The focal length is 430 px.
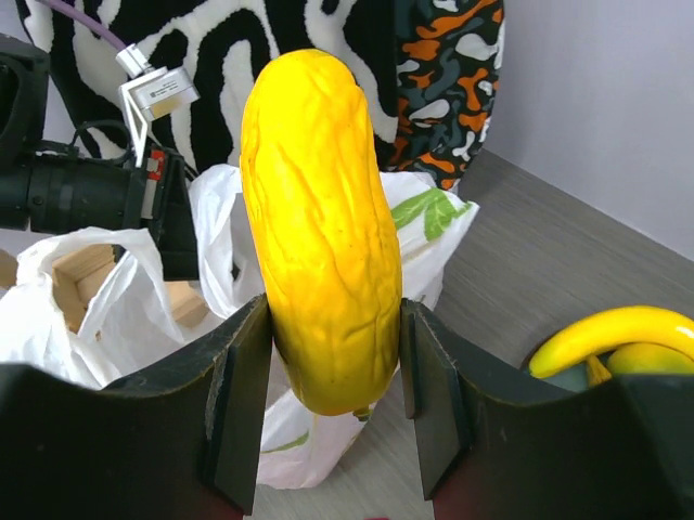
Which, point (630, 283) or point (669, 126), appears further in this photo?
point (630, 283)

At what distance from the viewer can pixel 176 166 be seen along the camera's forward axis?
0.311 m

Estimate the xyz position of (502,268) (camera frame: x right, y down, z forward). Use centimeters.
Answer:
(20.0, 1.1, 55.2)

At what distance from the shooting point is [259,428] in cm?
11.4

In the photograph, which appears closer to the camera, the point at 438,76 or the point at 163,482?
the point at 163,482

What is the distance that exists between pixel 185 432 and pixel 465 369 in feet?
0.171

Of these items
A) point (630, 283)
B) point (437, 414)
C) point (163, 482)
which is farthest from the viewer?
point (630, 283)

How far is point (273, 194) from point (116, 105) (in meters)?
0.508

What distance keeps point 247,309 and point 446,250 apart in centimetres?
14.4

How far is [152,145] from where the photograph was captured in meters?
0.295

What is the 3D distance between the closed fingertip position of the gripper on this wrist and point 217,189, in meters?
0.181

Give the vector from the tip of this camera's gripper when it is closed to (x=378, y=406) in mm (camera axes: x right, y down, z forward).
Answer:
(37, 149, 330)

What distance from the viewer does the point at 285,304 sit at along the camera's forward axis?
0.419ft

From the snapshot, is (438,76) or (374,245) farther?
(438,76)

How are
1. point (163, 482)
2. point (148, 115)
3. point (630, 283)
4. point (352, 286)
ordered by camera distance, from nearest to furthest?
point (163, 482)
point (352, 286)
point (148, 115)
point (630, 283)

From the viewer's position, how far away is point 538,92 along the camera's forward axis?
1.768 ft

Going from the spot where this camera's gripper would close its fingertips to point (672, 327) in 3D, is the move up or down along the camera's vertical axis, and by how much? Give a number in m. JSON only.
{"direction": "down", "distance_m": 0.044}

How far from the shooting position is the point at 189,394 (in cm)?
6.5

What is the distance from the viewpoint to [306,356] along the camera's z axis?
0.130 meters

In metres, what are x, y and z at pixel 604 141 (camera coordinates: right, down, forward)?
(0.309, -0.143, 0.508)

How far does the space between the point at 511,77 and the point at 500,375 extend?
0.575 metres

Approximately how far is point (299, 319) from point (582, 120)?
52.4cm

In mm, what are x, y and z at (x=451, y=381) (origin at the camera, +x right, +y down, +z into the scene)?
(19, 23, 80)

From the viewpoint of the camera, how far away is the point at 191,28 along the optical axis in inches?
16.39

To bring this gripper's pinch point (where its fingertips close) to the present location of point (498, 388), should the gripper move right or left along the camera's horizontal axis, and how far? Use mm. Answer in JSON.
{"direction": "right", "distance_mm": 28}

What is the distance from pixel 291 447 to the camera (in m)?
0.267

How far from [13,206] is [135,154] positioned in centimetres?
8.0
